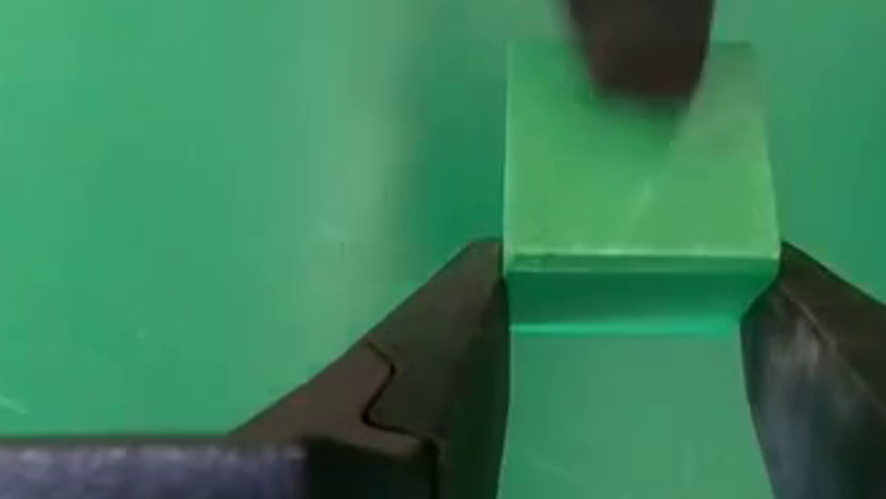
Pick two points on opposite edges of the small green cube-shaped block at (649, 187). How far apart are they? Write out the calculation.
Real span ~ 3.0 cm
Edge pixels: (504, 190), (773, 186)
Span in pixels = sqrt((773 - 504)**2 + (190 - 186)**2) = 269 px
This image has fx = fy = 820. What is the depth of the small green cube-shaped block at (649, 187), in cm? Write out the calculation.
Distance from the camera = focal length * real span / span in pixels = 820 * 3.0 / 269 = 9.1 cm
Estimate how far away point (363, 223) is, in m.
0.235
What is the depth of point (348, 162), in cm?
24.2
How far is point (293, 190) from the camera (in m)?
0.235
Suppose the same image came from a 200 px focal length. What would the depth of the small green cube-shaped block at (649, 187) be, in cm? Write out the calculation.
Distance from the camera = focal length * real span / span in pixels = 200 * 3.0 / 269 = 2.2 cm
